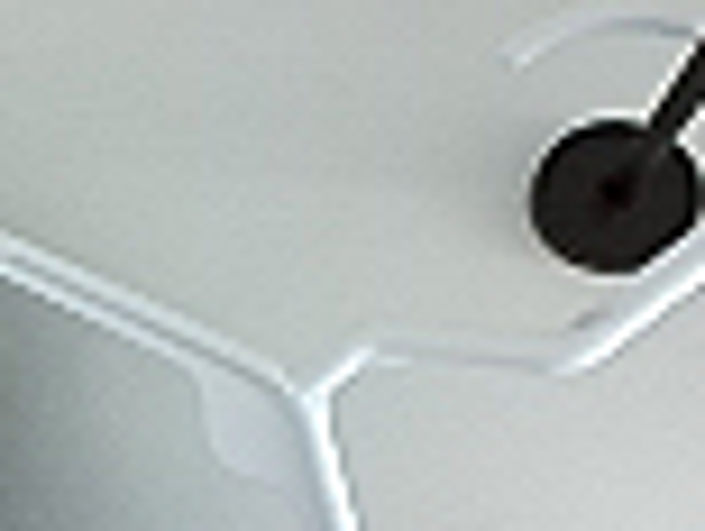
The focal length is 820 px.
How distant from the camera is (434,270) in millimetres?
242

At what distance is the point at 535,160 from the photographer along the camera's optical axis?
0.252 m

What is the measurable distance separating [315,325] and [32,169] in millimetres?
106

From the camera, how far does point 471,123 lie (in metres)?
0.256

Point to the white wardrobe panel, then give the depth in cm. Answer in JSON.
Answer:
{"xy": [260, 68], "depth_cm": 26.5}

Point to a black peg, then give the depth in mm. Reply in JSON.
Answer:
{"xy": [627, 187], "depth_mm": 236}

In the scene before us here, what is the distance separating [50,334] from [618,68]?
185 mm

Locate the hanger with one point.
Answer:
(334,480)

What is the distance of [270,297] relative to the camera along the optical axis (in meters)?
0.240

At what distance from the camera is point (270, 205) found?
0.250 meters

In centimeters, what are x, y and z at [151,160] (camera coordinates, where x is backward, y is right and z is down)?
(-25.6, -6.3, -3.3)

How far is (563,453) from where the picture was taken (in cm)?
22.4

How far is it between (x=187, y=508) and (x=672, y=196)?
156 millimetres

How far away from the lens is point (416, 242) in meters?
0.245

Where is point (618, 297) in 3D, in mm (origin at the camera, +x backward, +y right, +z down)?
(-234, 70, 9)

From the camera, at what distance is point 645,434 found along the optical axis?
0.225 m

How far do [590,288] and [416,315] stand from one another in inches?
1.87
